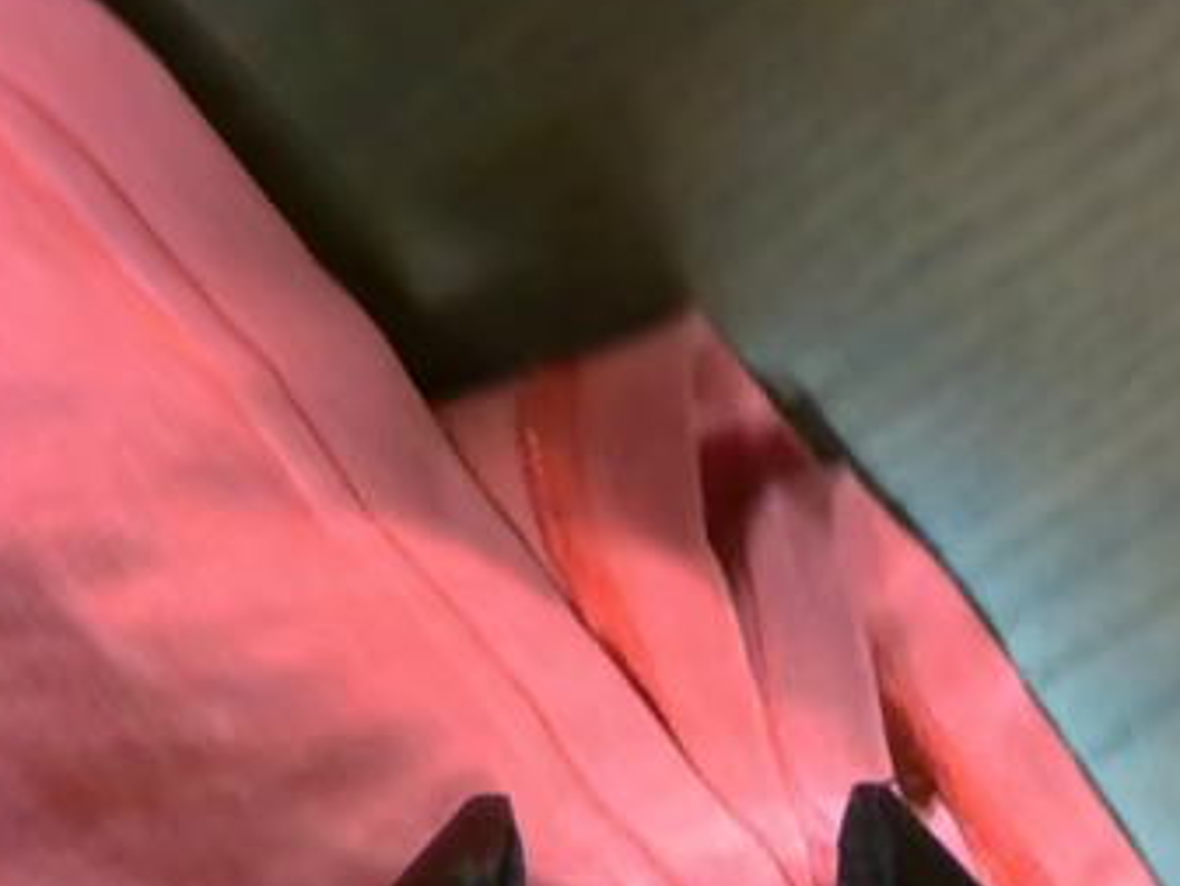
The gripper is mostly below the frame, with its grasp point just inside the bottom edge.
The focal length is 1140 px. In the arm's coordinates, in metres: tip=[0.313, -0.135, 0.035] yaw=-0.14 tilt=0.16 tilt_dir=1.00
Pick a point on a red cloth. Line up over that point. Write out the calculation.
Red cloth: pixel (78, 621)
Going straight down, the gripper lands at: (649, 657)
Error right in the picture ≈ -0.066 m
Error up in the picture ≈ 0.005 m
Picture right, in the arm's axes = (cos(yaw), sin(yaw)) = (cos(-0.14), sin(-0.14)) = (0.990, -0.140)
Picture up, in the arm's axes = (-sin(yaw), cos(yaw)) = (0.140, 0.990)
Move = error right * picture right + error up * picture up = -0.066 * (0.990, -0.140) + 0.005 * (0.140, 0.990) = (-0.065, 0.014) m
Target = tip + move = (0.313, -0.135) + (-0.065, 0.014) = (0.248, -0.121) m
Distance to move = sqrt((-0.065)^2 + 0.014^2) = 0.066 m
Lined up to begin with (within 0.02 m)? 0.066 >= 0.02, so no
